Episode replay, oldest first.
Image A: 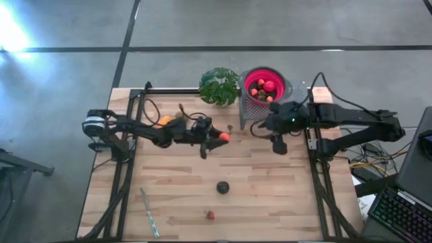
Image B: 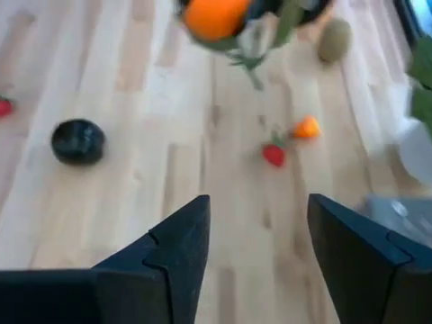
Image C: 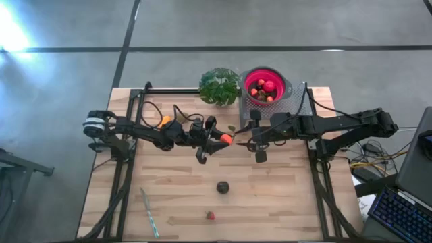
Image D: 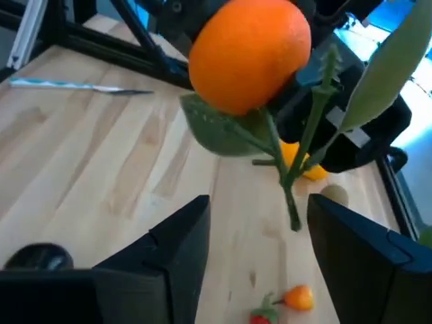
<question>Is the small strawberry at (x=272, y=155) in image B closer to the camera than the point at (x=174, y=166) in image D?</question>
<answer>yep</answer>
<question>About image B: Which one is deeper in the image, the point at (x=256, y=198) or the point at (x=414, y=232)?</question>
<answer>point at (x=256, y=198)</answer>
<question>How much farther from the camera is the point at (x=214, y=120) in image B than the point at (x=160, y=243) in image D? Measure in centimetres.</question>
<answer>34</answer>
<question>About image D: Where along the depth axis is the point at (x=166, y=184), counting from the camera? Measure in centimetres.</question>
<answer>44</answer>
